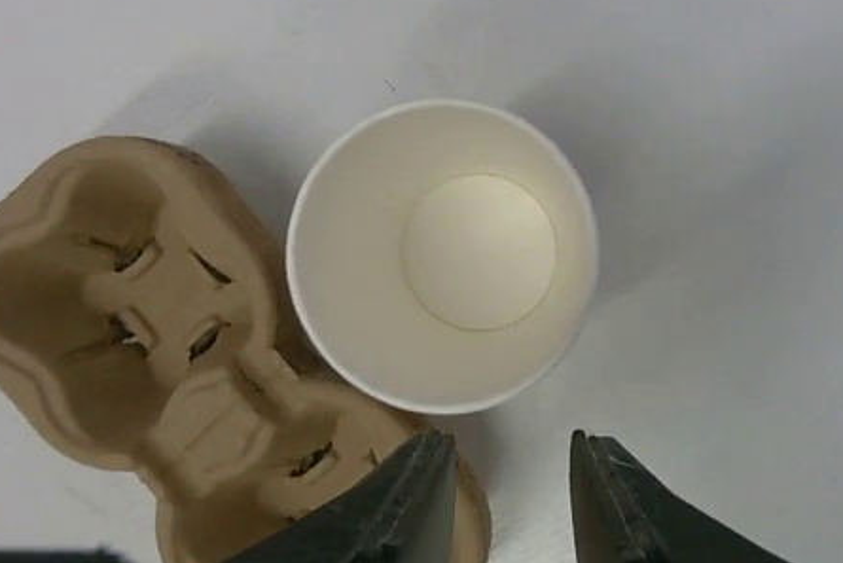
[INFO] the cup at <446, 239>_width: 8.7 cm
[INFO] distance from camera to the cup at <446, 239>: 29.3 cm
